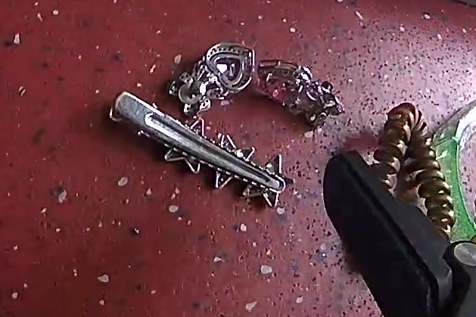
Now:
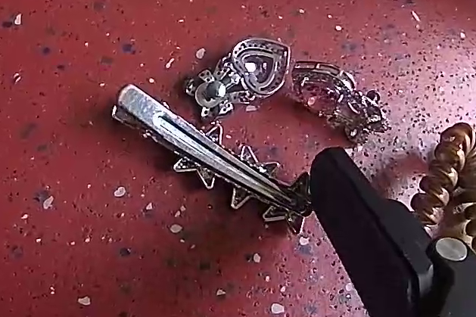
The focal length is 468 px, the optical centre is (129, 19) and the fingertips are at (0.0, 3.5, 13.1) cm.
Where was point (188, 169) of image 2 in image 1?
[177, 158]
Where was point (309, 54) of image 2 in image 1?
[269, 54]
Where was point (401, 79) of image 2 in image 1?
[349, 70]
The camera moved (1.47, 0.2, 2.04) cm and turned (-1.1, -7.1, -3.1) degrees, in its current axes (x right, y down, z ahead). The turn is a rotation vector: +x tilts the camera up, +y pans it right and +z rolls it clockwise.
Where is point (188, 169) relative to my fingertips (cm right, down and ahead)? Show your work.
Match in image 1: (177, 158)
Lens distortion: small
Corrected for the turn = (177, 158) rotated by (1.1, 7.1, 3.1) degrees = (229, 155)
Parallax in x = 229 − 188 = 41 px
Pixels from centre = 229 − 129 = 100 px
Depth = (focal length × move right − pixels from centre × move ahead) ÷ parallax = (468 × 1.47 − 100 × 2.04) ÷ 41 = (687.96 − 204) ÷ 41 = 483.96 ÷ 41 = 11.8 cm
Right of the camera ≈ 1.6 cm
Down from the camera ≈ 3.9 cm
From the fingertips = (right, down, depth) − fingertips = (1.6, 3.9, 11.8) − (0.0, 3.5, 13.1) = (1.6, 0.4, -1.3) cm
Is that point where the fingertips would close? yes
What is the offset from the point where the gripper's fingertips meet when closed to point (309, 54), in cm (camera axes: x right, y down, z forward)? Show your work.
Match in image 1: (269, 54)
Lens distortion: too large to triangulate
Depth by eye ≈ 14.0 cm
Right of the camera ≈ 5.7 cm
Down from the camera ≈ 1.1 cm
From the fingertips = (right, down, depth) − fingertips = (5.7, 1.1, 14.0) − (0.0, 3.5, 13.1) = (5.7, -2.4, 0.9) cm
Is that point where the fingertips would close? no
